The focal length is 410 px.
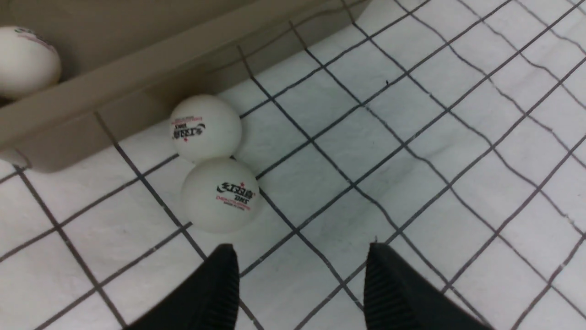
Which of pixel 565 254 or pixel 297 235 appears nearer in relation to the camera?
pixel 297 235

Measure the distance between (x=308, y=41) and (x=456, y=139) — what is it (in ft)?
0.40

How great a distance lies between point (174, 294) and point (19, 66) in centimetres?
20.2

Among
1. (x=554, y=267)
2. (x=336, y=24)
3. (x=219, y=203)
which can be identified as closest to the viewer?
(x=219, y=203)

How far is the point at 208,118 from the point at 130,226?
0.230ft

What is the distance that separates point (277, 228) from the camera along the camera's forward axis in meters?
0.23

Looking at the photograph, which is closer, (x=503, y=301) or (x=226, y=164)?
(x=226, y=164)

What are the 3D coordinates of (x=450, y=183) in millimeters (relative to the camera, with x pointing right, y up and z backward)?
(99, -8, -263)

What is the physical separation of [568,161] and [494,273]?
110 mm

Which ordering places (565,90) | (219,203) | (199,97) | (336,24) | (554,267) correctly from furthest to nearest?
(565,90), (336,24), (554,267), (199,97), (219,203)

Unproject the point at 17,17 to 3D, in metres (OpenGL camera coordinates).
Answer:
(-0.179, 0.099, -0.267)

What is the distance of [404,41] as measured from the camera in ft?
1.04

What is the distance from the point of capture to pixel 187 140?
0.21 meters

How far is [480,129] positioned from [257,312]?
19.5 centimetres

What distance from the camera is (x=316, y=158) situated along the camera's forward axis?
0.26 metres

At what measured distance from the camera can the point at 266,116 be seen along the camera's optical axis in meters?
0.26

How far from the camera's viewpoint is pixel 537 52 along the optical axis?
33.4cm

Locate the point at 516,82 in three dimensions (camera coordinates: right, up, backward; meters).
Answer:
(0.168, 0.067, -0.315)

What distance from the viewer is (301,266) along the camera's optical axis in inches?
8.75

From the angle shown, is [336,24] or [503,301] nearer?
[503,301]

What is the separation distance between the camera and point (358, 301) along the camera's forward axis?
0.718ft

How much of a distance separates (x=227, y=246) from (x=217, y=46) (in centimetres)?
9.1

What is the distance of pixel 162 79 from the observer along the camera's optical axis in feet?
0.53
